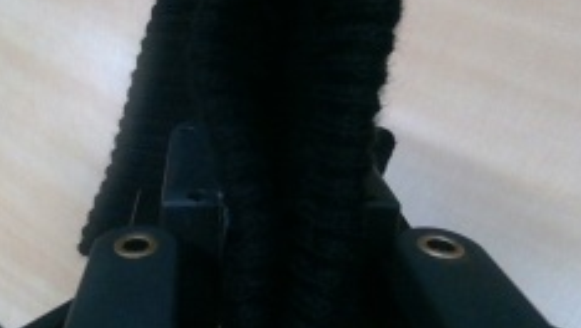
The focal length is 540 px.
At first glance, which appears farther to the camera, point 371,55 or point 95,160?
point 95,160

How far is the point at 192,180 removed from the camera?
80 millimetres

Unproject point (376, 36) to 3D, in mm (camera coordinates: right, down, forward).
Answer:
(11, -16, 71)

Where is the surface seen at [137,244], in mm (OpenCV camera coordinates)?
(-21, 11, 73)

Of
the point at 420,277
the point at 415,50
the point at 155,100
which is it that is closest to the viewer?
the point at 420,277

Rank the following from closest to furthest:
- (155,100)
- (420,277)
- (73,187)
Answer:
(420,277), (155,100), (73,187)

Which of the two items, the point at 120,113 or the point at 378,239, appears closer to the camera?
the point at 378,239

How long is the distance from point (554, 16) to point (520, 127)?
0.06m

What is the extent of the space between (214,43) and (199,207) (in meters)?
0.02

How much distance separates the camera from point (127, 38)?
0.698 feet

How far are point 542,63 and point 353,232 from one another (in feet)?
0.53

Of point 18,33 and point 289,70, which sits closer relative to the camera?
point 289,70

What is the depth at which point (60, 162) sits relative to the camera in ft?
0.60

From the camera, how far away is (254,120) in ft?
0.26

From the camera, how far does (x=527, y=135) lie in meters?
0.19

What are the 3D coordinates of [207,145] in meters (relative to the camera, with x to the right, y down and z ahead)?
(-0.014, -0.003, 0.089)

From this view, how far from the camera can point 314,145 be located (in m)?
0.08

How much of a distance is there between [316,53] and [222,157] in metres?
0.02

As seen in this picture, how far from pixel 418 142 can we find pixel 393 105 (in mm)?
17

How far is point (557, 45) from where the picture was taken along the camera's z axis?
211 millimetres

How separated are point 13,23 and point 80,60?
0.04 m

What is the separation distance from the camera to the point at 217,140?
0.08 m

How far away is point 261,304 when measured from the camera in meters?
0.08
